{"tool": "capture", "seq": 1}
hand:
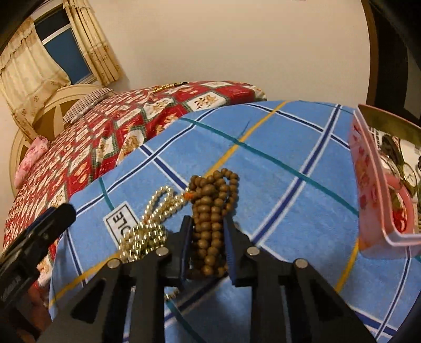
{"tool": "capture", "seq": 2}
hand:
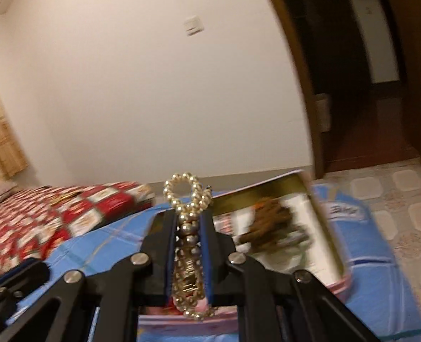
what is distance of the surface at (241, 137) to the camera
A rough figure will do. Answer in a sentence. It's about 1291 mm away.
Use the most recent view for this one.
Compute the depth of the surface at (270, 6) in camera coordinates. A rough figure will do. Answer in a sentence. The camera is 831 mm from the surface at (270, 6).
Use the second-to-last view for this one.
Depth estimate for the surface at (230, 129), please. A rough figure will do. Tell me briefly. 191 mm from the camera.
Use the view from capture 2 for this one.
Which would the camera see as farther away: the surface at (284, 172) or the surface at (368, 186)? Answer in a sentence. The surface at (284, 172) is further away.
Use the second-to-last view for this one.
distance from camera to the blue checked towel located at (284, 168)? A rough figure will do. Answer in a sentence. I'd estimate 140 mm.
